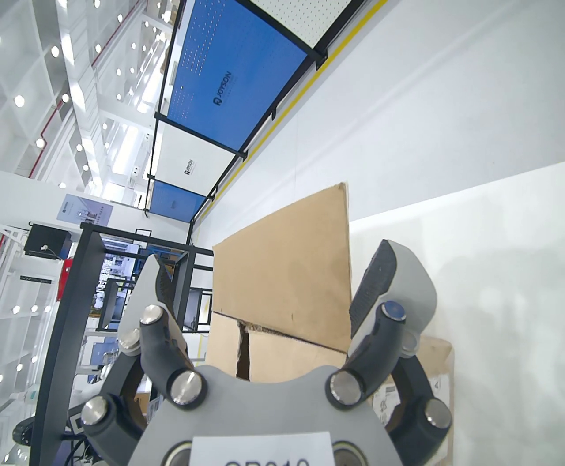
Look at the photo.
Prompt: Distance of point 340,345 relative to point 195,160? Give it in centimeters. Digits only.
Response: 310.2

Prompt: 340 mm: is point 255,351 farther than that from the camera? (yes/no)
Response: No

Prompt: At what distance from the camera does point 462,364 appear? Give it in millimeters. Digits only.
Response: 197

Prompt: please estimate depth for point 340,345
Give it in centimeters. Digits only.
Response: 13.8

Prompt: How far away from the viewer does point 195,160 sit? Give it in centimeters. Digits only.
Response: 283.6

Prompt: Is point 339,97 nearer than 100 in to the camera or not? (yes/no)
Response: Yes

